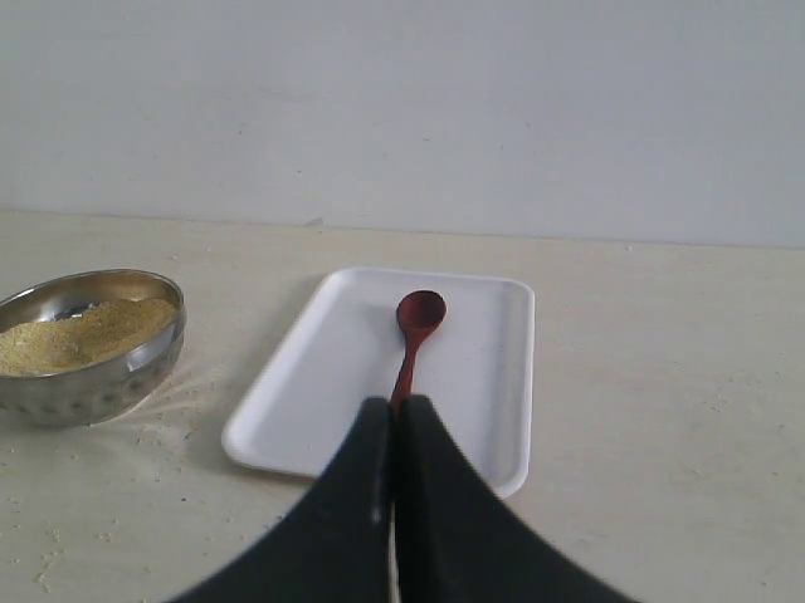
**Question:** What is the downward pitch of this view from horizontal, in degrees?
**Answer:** 31

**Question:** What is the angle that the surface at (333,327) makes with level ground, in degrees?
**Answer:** 1

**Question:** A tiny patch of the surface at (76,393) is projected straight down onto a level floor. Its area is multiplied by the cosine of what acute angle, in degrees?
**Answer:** 78

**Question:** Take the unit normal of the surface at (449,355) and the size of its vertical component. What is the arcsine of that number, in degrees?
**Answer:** 90

